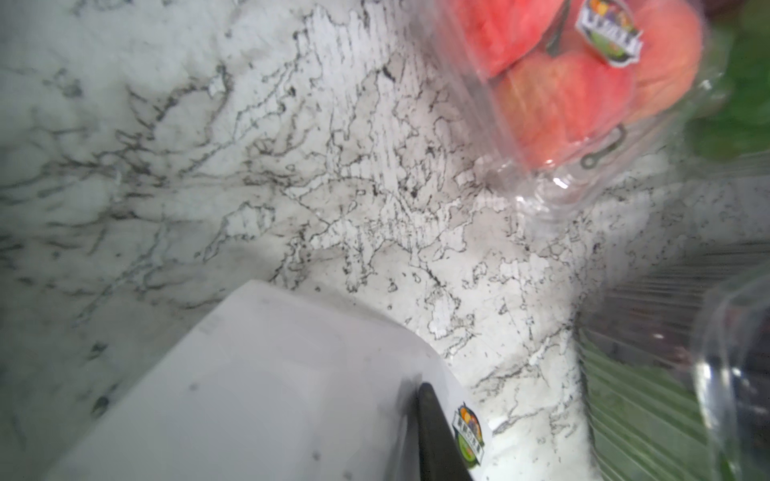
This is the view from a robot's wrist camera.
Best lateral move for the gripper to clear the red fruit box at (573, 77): left.
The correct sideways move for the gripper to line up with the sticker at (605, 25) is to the right.
